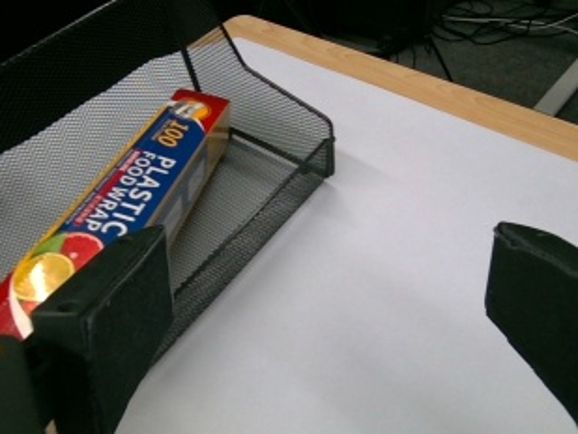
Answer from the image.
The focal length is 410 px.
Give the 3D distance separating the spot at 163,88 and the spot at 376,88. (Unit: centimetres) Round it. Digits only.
23

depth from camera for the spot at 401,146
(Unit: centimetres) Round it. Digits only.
41

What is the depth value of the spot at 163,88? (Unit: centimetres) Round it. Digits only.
39

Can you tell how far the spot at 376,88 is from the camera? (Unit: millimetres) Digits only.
465

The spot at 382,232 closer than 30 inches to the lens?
Yes

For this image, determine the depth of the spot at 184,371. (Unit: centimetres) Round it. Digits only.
30

